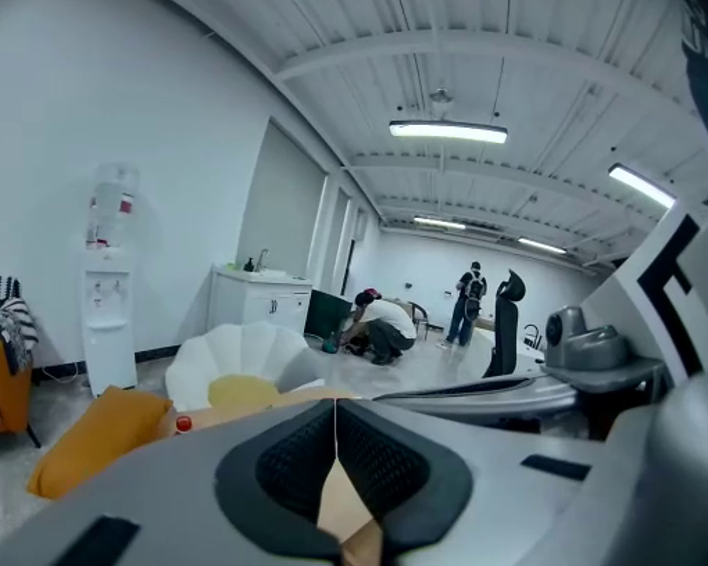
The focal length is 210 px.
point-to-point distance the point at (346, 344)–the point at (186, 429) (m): 2.4
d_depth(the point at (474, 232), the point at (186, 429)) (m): 4.3
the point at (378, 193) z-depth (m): 4.4
